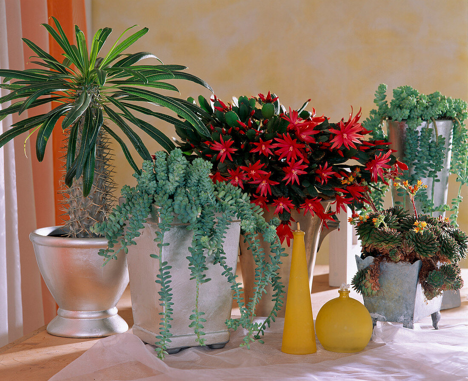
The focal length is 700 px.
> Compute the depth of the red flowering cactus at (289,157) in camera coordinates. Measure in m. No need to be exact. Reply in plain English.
It's about 1.2 meters away.
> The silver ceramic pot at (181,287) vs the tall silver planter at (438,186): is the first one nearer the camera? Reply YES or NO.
YES
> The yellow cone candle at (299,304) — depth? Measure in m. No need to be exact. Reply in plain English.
Around 1.2 meters.
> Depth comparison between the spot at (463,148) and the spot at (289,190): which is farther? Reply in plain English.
Farther: the spot at (463,148)
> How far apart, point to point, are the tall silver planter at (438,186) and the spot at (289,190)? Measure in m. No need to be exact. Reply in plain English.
It's about 0.4 meters.
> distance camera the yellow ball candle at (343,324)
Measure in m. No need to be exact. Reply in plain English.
I'd say 1.2 meters.
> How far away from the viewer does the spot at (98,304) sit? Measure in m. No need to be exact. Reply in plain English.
Looks like 1.3 meters.
